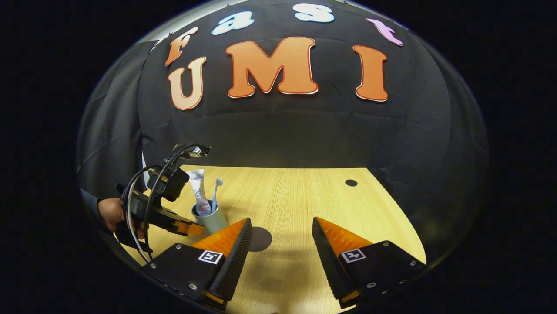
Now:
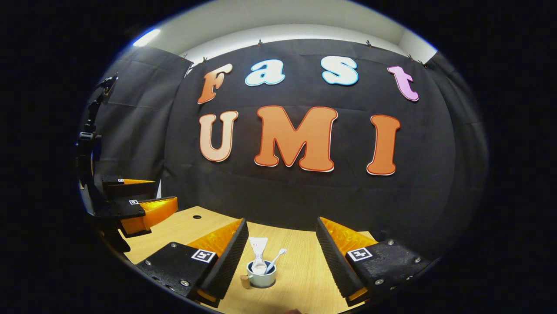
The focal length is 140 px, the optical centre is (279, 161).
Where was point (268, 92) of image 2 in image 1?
[237, 34]
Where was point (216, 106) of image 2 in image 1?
[184, 60]
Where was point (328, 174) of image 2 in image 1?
[313, 96]
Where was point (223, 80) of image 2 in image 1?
[189, 39]
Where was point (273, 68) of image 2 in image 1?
[242, 17]
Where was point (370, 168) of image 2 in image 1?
[360, 92]
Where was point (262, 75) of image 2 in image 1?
[229, 24]
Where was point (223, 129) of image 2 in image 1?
[192, 76]
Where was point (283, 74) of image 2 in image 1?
[252, 19]
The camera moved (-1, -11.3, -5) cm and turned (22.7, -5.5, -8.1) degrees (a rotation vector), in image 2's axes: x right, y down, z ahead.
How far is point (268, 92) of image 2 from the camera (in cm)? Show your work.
In image 1: (237, 34)
Lens distortion: too large to triangulate
Depth: about 65.3 cm
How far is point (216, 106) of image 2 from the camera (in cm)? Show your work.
In image 1: (184, 60)
Lens distortion: too large to triangulate
Depth: about 75.8 cm
